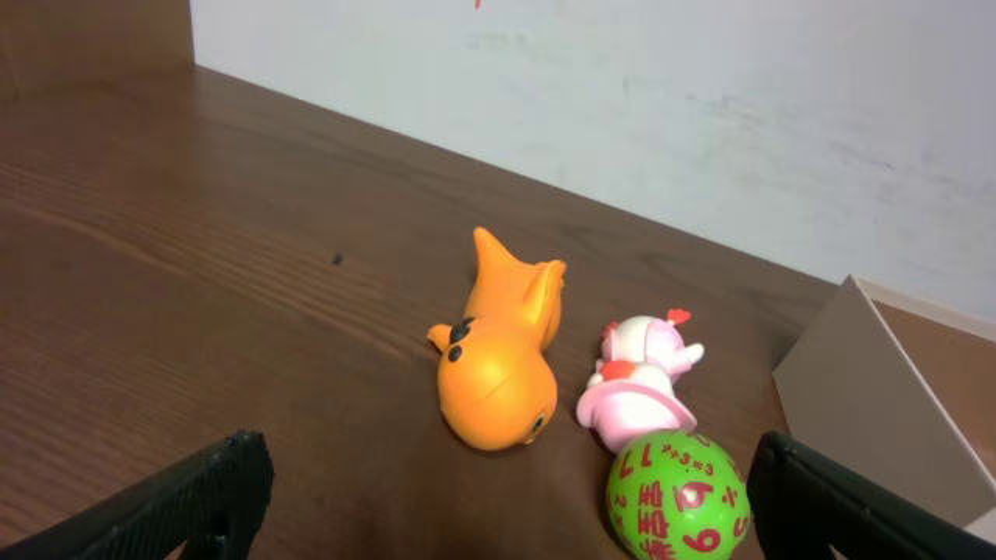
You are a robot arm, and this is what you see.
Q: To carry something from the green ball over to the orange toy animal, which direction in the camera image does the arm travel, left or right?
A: Left
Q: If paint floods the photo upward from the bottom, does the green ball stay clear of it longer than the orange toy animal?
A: No
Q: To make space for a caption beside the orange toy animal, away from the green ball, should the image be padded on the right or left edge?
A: Left
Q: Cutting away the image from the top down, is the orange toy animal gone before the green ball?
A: Yes
